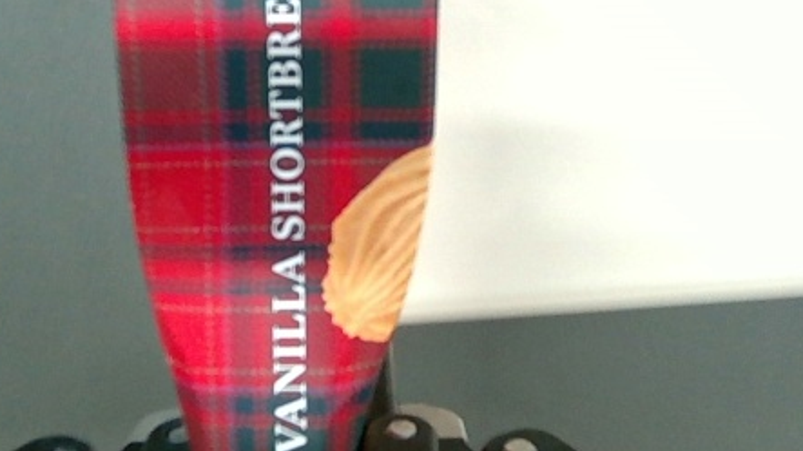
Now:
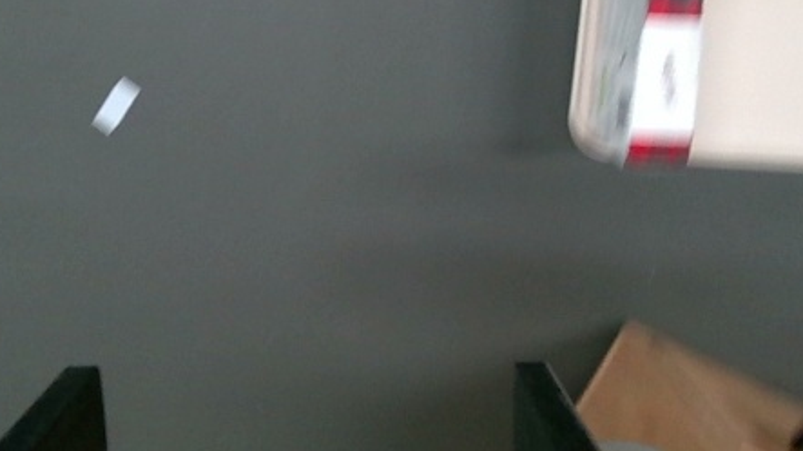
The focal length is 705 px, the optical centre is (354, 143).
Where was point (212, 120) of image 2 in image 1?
out of view
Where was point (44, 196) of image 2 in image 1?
out of view
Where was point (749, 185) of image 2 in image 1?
[543, 330]
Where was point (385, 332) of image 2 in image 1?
out of view
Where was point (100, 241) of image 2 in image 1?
out of view
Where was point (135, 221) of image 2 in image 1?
out of view
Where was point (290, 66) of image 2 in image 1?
out of view
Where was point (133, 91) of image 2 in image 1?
out of view
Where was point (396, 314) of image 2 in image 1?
out of view
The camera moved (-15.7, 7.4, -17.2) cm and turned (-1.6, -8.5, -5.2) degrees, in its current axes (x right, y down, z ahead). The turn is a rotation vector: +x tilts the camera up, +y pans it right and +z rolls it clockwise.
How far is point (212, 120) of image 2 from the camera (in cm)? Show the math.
In image 1: out of view, so can't triangulate
Depth ≈ 55.6 cm
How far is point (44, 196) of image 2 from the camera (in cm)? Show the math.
In image 1: out of view, so can't triangulate
Depth ≈ 57.6 cm
